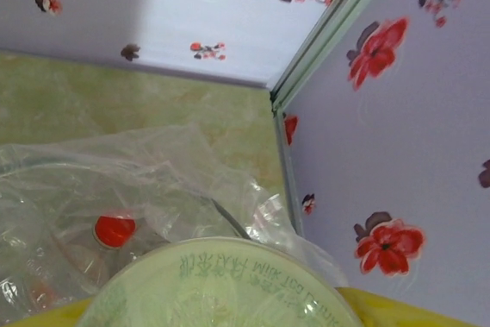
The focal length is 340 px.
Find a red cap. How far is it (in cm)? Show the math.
Location: (114, 231)
Edges: (95, 230), (132, 235)
Size in pixels = √((132 − 95)² + (235 − 230)²) = 37 px
True size ≈ 3.1 cm
Depth = focal length × true size / size in pixels = 340 × 3.1 / 37 = 28.5 cm
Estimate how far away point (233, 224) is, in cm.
23.8
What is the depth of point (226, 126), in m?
0.621
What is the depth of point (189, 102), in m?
0.619
